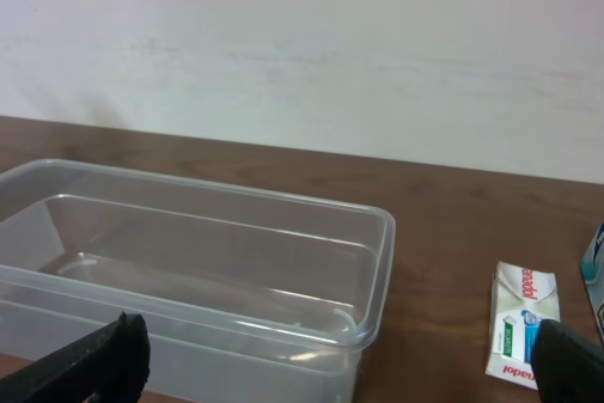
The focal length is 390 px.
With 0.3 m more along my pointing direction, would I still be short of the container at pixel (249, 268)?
no
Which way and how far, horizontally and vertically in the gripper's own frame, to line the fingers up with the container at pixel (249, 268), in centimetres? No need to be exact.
left 8 and down 12
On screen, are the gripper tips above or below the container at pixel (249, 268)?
below
